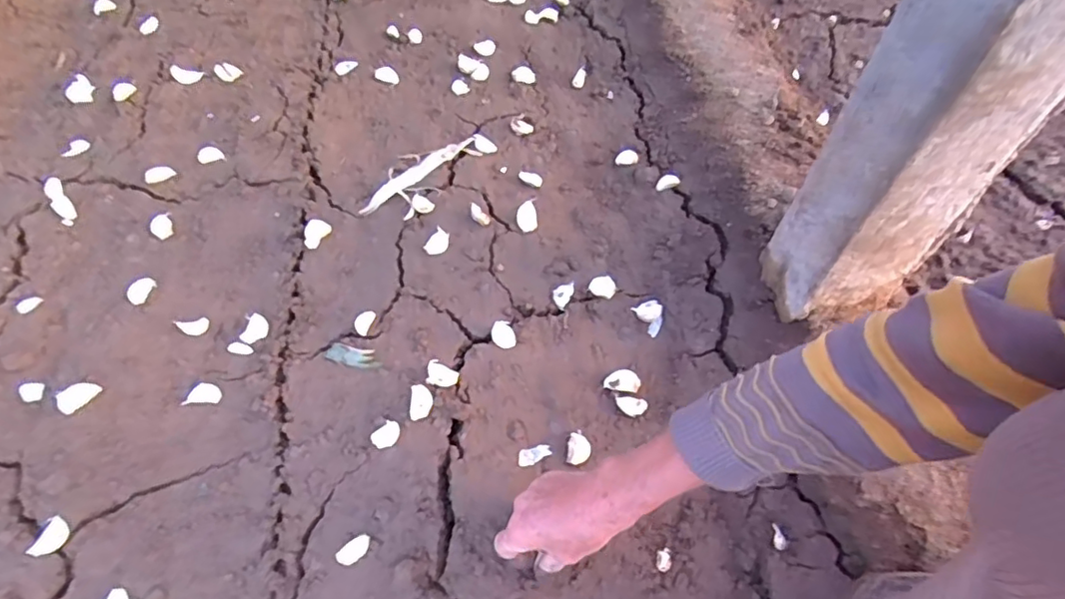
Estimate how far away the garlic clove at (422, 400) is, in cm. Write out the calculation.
Opposite edges: (421, 384), (418, 420)
True size ≈ 3.9 cm
Size in pixels = sqrt((421 - 418)^2 + (420 - 384)^2) = 36 px
Focal length ≈ 580 px
Depth = focal length * true size / size in pixels = 580 * 3.9 / 36 = 62.8 cm
